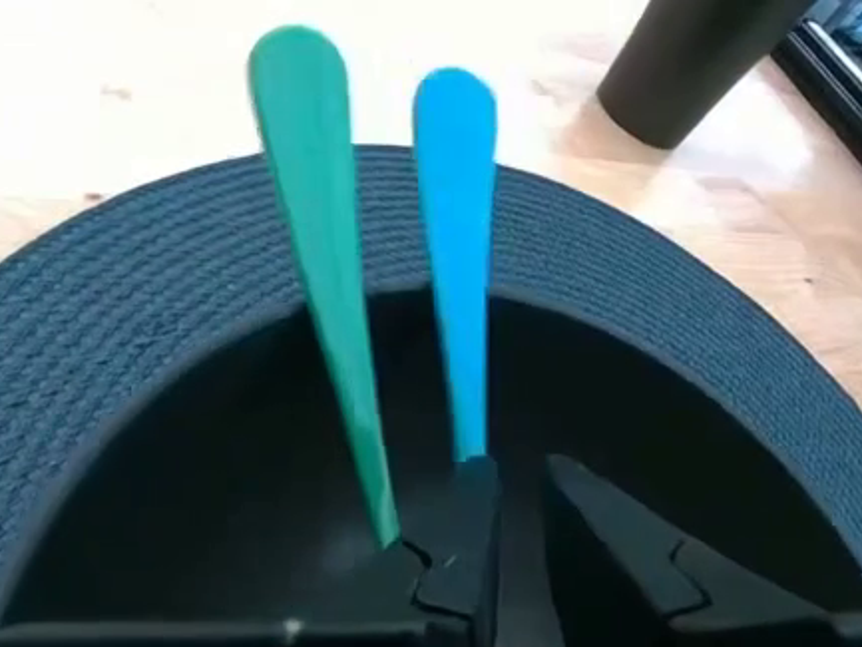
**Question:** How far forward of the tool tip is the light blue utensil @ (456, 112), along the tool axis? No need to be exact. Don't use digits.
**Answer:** twenty-two millimetres

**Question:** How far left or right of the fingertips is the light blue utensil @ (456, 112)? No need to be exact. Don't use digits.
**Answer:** ten millimetres to the left

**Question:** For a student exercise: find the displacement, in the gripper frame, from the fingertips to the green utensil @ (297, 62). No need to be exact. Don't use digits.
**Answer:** thirty-four millimetres to the left, then sixty-five millimetres up, then eleven millimetres forward

